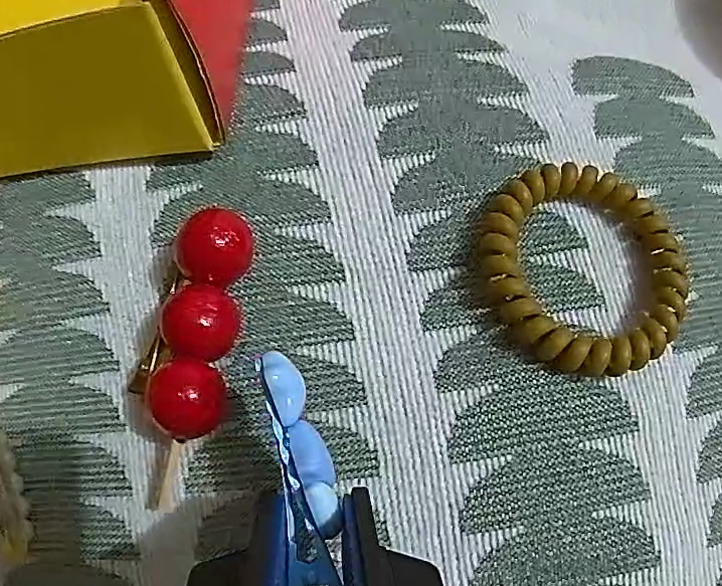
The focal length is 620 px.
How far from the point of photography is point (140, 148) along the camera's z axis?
0.16 meters

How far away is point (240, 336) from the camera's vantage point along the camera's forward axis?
0.508 feet

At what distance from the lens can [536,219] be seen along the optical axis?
162 millimetres

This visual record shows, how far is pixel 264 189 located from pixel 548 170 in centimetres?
7.7

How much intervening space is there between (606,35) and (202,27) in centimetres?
13.5

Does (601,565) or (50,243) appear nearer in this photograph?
(601,565)

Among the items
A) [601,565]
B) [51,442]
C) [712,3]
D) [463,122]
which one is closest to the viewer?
[601,565]

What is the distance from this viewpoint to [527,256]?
0.518ft

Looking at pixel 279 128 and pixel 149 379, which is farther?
pixel 279 128

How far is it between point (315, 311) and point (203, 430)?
0.04 metres

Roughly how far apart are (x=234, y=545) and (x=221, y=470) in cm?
1.9

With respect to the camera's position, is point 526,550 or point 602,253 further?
point 602,253

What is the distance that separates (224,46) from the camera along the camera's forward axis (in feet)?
0.52

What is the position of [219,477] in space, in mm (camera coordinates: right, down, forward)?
(-35, 45, 146)

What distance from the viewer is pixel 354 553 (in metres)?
0.09

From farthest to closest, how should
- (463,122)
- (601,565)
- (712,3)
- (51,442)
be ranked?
(712,3) → (463,122) → (51,442) → (601,565)

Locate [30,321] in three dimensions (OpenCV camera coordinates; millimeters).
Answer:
(-95, 7, 161)

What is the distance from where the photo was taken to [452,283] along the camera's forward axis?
0.514ft

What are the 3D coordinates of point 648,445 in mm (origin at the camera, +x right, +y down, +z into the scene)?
(72, 36, 141)

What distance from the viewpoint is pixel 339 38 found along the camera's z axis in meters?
0.18

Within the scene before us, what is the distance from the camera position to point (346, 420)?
5.77 inches

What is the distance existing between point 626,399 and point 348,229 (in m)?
0.08
